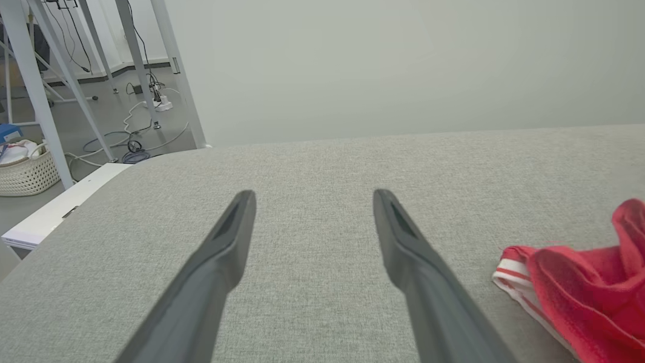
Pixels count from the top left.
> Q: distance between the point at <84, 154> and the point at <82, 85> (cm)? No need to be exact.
153
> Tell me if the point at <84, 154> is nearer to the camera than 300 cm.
Yes
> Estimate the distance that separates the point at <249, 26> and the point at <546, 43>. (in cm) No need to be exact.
59
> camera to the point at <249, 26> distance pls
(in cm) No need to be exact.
58
